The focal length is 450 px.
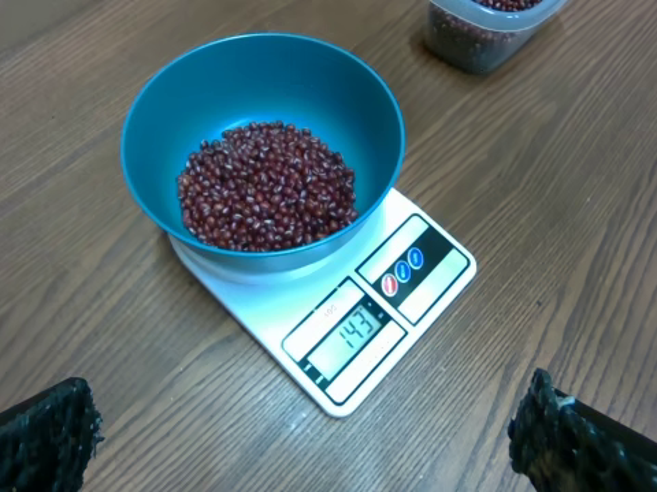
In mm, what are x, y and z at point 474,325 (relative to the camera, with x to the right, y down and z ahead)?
(103, 57, 318)

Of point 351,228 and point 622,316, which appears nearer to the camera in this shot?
point 351,228

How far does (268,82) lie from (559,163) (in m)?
0.255

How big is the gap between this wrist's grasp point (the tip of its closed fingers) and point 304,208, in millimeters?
203

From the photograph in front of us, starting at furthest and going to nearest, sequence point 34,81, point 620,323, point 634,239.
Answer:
point 34,81, point 634,239, point 620,323

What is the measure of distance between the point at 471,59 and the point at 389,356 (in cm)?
29.0

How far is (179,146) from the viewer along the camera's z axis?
30.9cm

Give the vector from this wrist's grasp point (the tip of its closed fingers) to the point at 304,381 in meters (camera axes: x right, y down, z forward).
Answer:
(-0.011, 0.051, 0.183)

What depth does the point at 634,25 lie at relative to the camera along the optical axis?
47.6cm

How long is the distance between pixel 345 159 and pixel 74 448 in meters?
0.271

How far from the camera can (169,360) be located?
29.8cm

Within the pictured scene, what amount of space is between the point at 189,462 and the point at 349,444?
100mm

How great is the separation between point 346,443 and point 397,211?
0.539 feet

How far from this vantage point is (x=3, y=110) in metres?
0.397

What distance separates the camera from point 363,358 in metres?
0.288

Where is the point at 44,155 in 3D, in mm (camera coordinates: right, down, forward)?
(-246, -79, 375)

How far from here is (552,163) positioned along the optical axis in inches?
15.26

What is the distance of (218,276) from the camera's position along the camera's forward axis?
29.8 cm

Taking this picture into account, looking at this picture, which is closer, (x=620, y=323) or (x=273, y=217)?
(x=273, y=217)

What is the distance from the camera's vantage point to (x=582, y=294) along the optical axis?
0.332m

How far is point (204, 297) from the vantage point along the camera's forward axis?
32.0 centimetres

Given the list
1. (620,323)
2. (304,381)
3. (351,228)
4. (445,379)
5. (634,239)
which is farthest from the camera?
(634,239)

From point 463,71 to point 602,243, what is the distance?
206 millimetres

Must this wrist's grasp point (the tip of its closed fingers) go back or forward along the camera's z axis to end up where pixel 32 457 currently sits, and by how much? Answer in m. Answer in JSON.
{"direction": "back", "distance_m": 0.021}

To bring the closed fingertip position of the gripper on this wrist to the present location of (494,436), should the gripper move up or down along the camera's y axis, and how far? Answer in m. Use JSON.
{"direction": "down", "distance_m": 0.087}

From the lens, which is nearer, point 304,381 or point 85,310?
point 304,381

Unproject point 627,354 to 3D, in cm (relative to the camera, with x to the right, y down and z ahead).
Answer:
(20.8, 7.6, 31.3)
